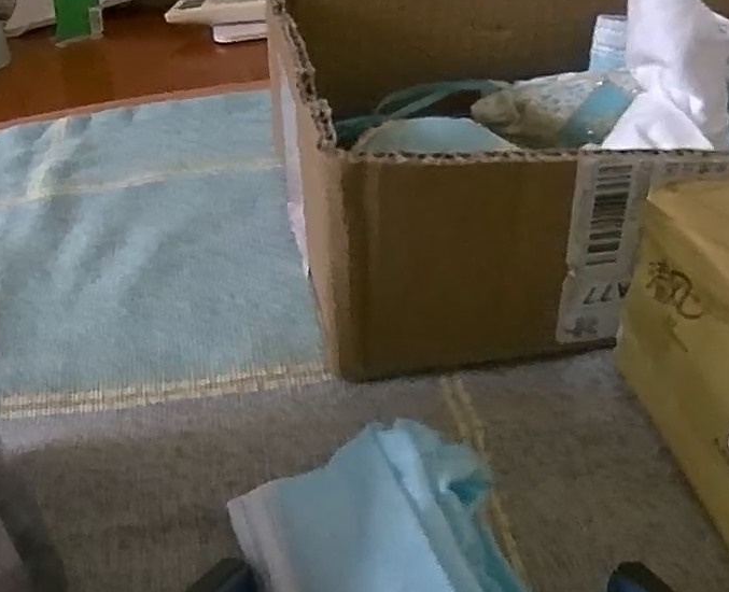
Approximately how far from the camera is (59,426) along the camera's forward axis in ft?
0.667

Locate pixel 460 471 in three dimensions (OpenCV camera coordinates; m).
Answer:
(0.017, 0.032, 0.144)

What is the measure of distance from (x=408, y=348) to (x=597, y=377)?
5.2 cm

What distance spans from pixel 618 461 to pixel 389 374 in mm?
64

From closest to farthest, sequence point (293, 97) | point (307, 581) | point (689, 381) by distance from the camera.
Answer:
1. point (307, 581)
2. point (689, 381)
3. point (293, 97)

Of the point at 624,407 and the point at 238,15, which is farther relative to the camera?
the point at 238,15

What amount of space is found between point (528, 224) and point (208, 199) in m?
0.148

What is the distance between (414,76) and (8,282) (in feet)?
0.539

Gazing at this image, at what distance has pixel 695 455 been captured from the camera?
0.168m

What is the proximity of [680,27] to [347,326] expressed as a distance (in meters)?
0.121

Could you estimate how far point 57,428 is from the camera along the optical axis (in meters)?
0.202

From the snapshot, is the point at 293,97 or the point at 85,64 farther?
the point at 85,64

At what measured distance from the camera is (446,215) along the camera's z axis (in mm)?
181

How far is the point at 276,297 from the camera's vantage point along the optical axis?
245 millimetres

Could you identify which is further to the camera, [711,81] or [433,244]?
[711,81]

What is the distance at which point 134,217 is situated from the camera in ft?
0.946

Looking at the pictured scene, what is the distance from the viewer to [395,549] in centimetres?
13.1

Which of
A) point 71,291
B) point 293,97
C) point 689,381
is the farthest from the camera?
point 71,291

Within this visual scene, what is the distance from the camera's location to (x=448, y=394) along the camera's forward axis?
0.679 ft

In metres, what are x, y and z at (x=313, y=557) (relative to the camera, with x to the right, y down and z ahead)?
(-0.009, 0.046, 0.138)

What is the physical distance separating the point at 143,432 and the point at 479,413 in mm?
87

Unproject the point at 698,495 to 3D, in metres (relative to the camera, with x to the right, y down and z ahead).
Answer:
(0.078, 0.046, 0.173)

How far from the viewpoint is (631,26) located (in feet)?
0.697
